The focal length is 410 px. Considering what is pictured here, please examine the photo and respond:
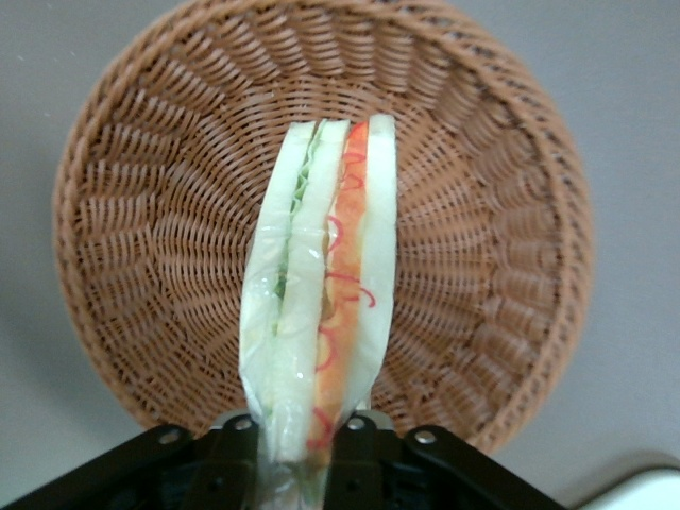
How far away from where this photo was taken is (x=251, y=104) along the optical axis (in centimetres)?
24.3

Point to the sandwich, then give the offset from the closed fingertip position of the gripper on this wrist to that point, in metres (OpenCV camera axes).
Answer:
[319,330], offset (0.005, -0.031, -0.037)

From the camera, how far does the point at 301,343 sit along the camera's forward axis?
0.12 metres

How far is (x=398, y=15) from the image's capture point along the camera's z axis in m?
0.18

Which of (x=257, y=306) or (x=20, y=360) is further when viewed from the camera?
(x=20, y=360)

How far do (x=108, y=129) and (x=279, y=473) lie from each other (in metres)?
0.20

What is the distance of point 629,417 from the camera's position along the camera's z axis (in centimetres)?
28.0

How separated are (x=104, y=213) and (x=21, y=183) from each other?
0.320 feet

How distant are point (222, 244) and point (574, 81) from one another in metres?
0.23

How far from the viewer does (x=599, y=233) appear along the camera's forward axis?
0.834 feet

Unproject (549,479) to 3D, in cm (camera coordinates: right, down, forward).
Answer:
(15.0, 15.9, 29.7)

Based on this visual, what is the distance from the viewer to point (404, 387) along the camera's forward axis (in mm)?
276

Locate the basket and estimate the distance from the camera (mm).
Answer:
[138,243], 265 mm

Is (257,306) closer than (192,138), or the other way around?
(257,306)

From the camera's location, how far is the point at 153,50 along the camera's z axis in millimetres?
201

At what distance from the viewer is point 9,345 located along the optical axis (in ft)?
1.04

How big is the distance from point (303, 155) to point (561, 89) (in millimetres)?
173

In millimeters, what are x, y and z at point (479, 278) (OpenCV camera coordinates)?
(84, 11, 253)

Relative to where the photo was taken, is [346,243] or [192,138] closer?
[346,243]
